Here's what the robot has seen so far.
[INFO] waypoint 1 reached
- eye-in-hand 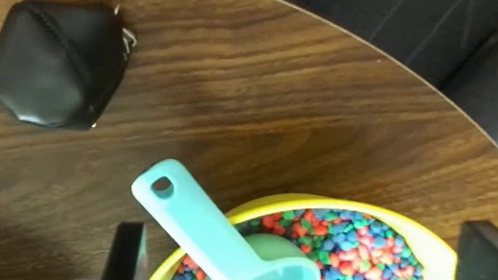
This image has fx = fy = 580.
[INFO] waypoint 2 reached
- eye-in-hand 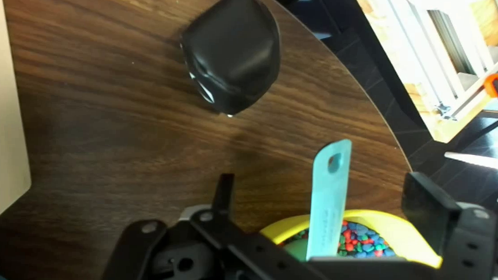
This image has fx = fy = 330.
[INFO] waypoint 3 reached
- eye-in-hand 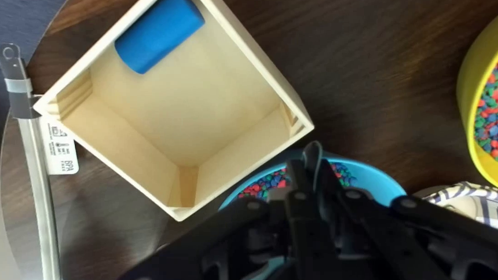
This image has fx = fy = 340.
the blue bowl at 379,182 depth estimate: 27.5 cm
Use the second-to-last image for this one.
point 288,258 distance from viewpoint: 8.7 cm
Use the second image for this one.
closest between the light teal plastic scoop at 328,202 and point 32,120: the light teal plastic scoop at 328,202
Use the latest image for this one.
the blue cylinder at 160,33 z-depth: 23.1 cm
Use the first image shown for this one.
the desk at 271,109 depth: 30.3 cm
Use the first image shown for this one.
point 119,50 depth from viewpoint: 26.1 cm
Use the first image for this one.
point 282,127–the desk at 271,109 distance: 1.2 cm
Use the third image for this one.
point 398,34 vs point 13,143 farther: point 13,143
